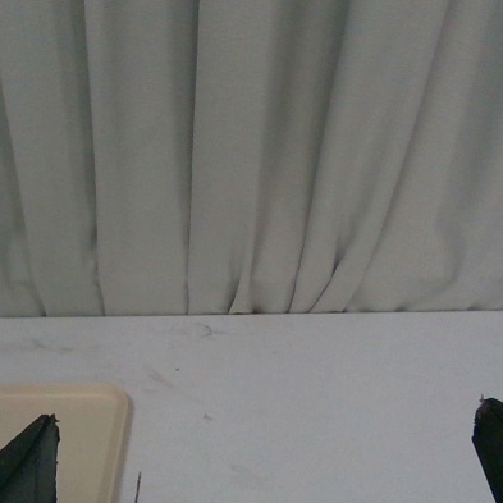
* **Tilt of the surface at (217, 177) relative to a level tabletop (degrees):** 81°
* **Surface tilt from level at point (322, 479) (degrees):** 0°
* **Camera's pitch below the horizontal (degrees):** 25°
